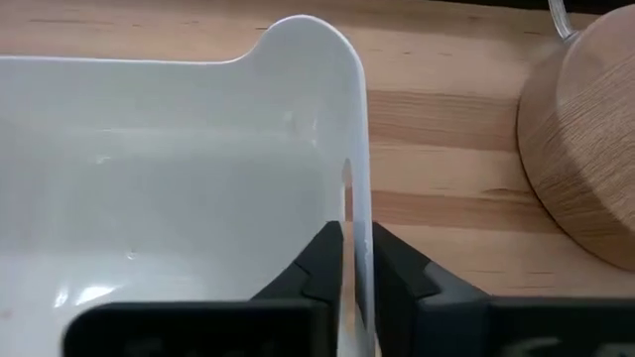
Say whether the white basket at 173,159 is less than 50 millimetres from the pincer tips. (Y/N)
N
